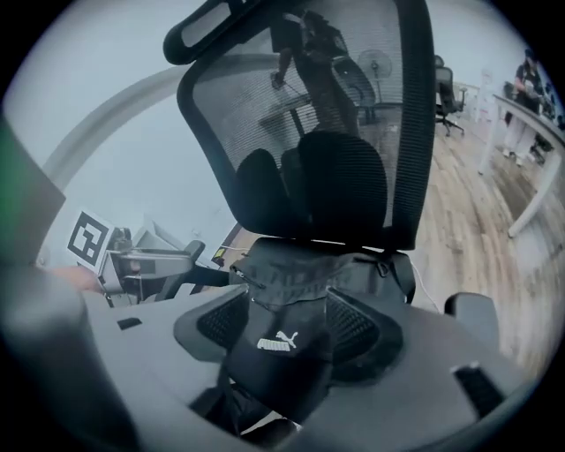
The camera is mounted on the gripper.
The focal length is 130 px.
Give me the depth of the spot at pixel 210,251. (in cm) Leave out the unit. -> 107.4
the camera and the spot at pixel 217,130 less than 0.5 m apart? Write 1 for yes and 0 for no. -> 1
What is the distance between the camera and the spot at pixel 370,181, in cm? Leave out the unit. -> 19.5
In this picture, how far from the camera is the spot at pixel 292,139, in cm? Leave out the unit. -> 20.2
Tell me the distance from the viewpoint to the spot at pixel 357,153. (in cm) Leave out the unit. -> 17.6
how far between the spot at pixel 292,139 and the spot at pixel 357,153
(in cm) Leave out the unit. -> 10.6
